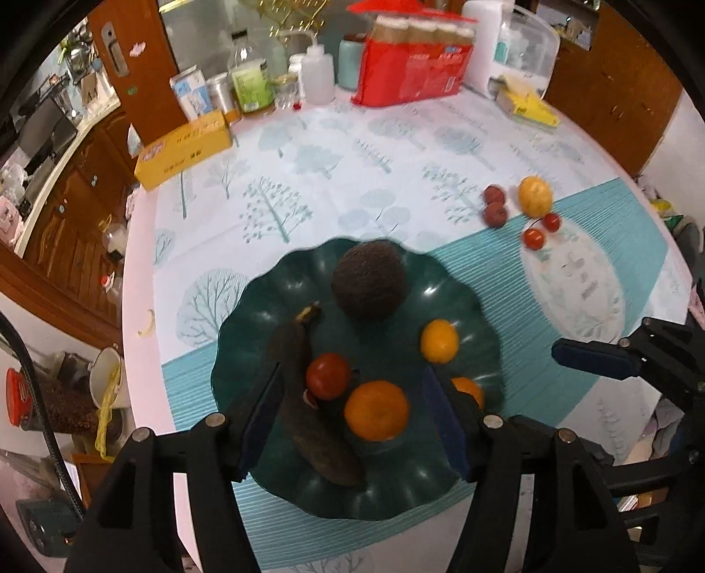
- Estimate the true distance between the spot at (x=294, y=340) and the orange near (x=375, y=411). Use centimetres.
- 8.3 cm
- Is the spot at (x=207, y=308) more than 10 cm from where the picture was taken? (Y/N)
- Y
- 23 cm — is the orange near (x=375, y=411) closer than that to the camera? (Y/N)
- Y
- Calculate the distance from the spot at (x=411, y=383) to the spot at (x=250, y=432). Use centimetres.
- 16.3 cm
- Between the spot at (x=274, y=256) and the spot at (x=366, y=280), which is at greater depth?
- The spot at (x=274, y=256)
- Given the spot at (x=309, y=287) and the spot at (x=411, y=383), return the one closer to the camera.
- The spot at (x=411, y=383)
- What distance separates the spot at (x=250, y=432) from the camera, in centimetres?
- 7.4 cm
